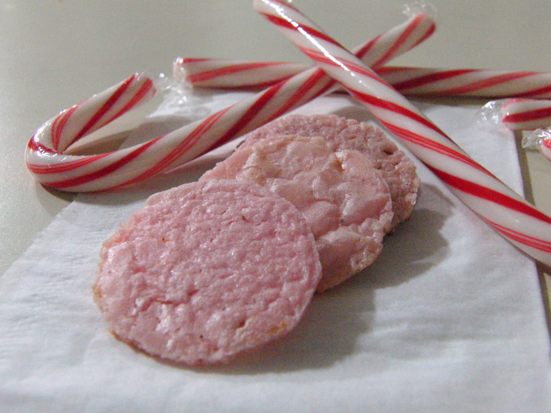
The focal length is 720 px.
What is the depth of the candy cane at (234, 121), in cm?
21.3
